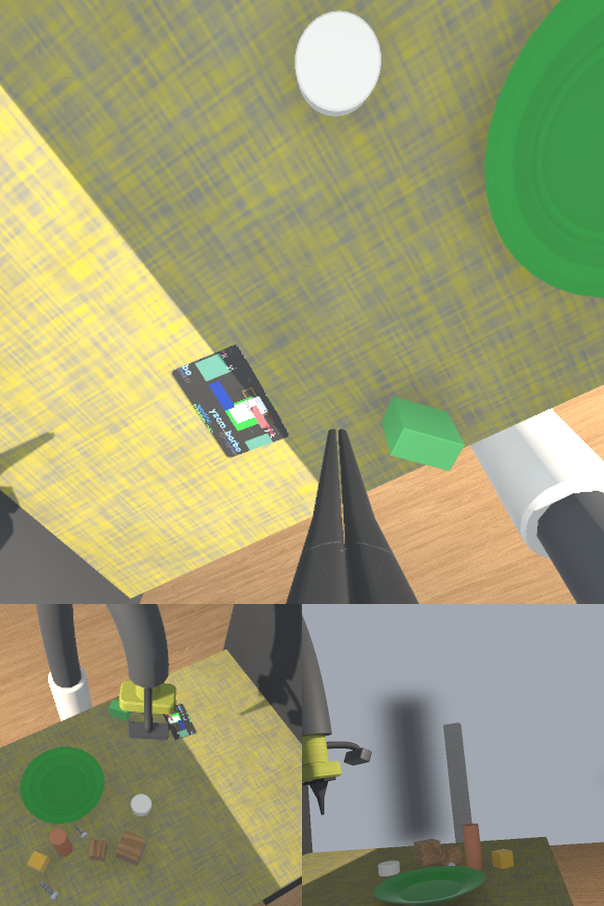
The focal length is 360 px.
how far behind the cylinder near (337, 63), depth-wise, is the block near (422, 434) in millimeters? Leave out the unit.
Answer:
55
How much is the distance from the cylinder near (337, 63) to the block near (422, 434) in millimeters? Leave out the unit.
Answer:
218
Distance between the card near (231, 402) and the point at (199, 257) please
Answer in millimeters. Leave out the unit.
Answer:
109
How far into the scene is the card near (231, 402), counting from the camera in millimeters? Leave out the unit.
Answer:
270
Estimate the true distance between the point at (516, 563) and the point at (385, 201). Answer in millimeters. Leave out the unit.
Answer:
2079
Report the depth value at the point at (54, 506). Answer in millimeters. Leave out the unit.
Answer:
314
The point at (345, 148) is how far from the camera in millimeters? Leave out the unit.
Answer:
209
